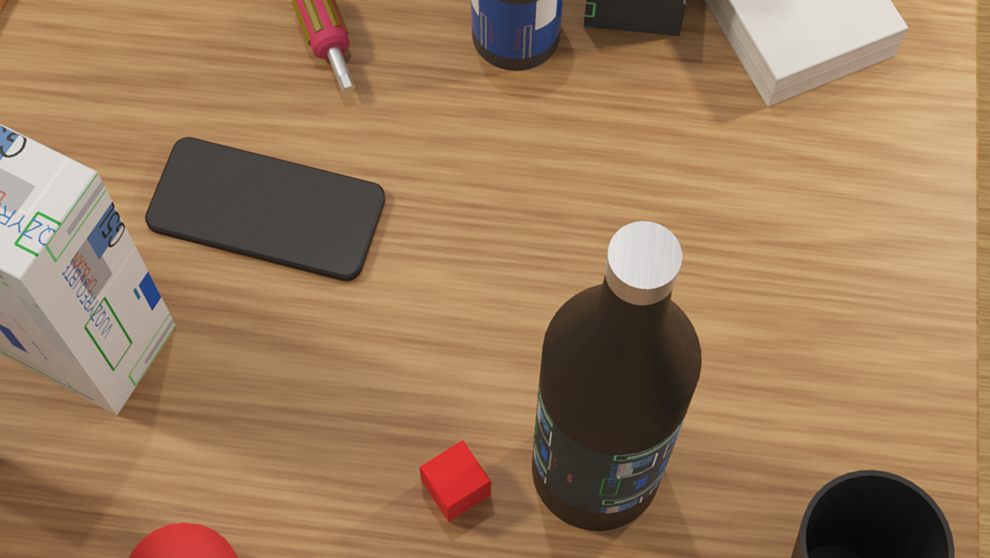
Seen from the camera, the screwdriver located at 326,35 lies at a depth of 97 cm.
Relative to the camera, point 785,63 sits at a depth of 95 cm.
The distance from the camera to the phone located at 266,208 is 94 cm.
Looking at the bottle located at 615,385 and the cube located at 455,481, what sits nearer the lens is the bottle.
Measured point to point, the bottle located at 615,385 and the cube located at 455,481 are 20 cm apart.
